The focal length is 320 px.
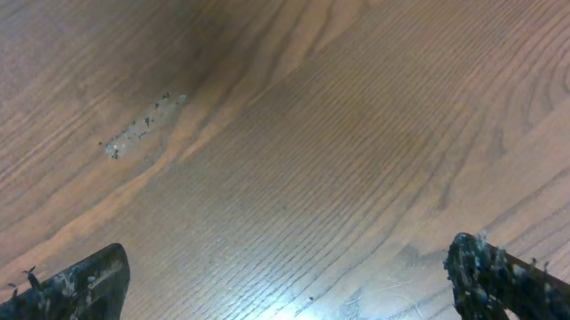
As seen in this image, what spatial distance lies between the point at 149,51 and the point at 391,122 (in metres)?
0.223

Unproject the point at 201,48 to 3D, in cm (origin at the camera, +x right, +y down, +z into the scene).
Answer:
(-7.3, -9.9, 27.7)

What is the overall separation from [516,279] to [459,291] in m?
0.022

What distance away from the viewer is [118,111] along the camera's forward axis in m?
0.268

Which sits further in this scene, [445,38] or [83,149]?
[445,38]

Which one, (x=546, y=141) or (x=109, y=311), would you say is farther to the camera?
(x=546, y=141)

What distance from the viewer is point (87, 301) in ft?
0.248

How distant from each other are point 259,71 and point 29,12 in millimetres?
205

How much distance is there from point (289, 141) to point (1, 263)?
0.256m

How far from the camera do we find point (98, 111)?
266 millimetres

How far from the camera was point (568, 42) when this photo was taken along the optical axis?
0.300 meters

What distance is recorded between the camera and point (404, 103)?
28.5cm

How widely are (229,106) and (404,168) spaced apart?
0.537 ft

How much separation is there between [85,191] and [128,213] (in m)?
0.041

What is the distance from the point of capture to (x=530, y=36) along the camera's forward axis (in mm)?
298

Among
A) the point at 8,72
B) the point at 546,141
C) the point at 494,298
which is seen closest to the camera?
the point at 494,298

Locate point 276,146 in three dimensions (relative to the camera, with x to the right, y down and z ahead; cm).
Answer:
(-0.7, -1.2, 27.5)

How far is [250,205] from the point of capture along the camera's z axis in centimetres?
27.0

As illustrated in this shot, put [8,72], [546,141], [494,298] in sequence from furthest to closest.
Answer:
[546,141] → [8,72] → [494,298]

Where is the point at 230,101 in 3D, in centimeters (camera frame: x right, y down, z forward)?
(-4.8, -5.1, 27.5)

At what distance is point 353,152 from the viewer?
0.279 m

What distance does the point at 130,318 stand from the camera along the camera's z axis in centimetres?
25.7

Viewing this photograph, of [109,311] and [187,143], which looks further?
[187,143]
